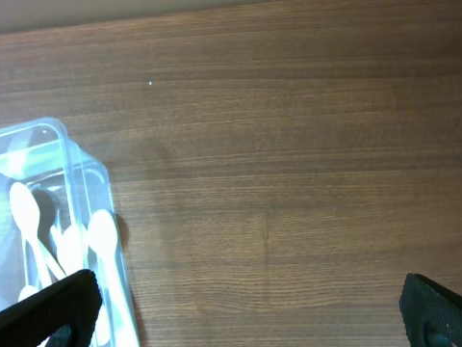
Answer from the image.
Give the straight-line distance between the spoon at (101, 227) and the tool tip. Round it. Tell me briefly.

Roughly 30 cm.

